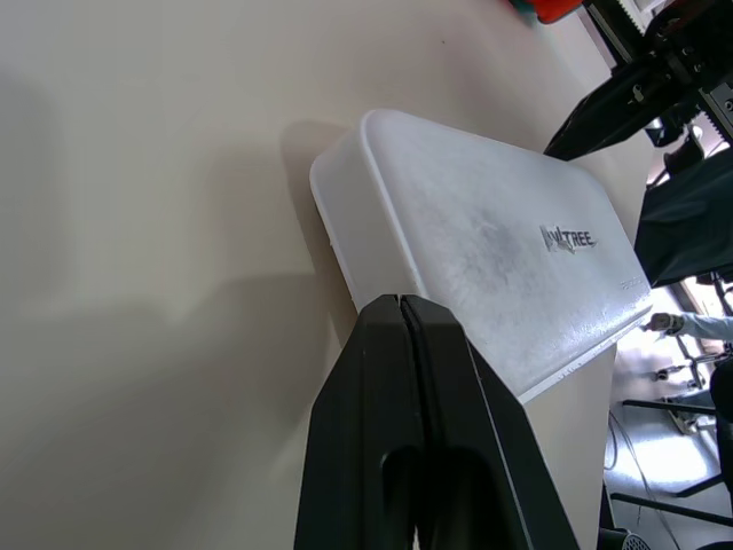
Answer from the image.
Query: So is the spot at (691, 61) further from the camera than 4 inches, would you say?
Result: Yes.
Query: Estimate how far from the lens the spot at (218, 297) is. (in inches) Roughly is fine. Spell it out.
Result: Four inches.
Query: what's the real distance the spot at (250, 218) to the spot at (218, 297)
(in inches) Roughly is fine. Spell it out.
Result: One inch.
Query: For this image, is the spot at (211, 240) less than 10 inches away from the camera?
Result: Yes.
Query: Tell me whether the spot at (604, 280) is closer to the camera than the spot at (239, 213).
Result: No.
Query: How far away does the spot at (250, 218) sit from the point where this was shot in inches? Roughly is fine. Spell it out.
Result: Five inches.
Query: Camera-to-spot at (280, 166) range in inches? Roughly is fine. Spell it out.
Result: Five inches.
